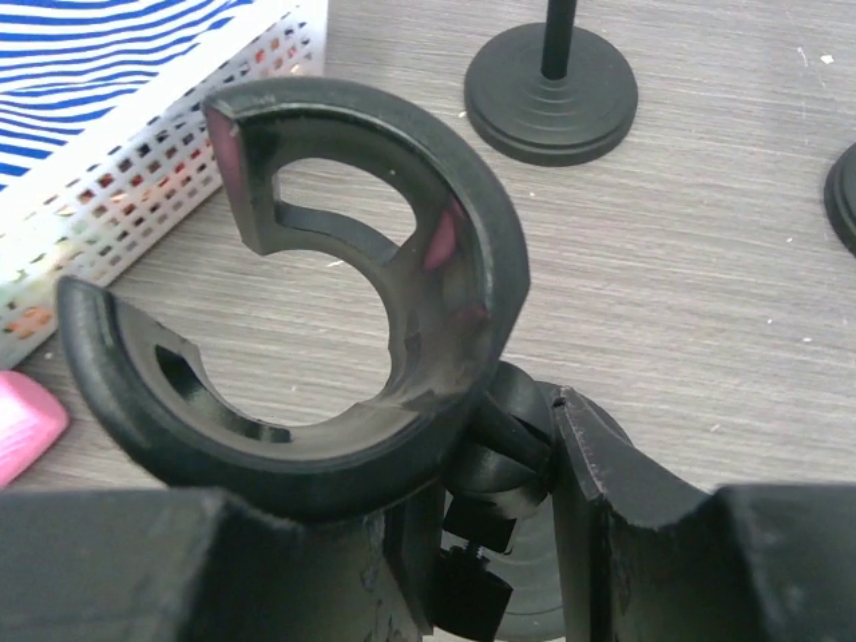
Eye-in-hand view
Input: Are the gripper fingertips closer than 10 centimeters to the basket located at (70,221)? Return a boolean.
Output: False
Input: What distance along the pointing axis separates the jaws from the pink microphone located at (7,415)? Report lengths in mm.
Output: Estimated 45 millimeters.
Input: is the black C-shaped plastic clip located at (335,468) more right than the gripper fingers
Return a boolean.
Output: False
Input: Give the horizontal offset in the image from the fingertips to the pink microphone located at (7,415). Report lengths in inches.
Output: 8.2 inches to the left, approximately.
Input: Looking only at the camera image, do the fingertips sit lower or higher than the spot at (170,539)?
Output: The fingertips are higher in the camera image.
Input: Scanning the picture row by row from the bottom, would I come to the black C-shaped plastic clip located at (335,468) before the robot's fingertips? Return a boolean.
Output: True.
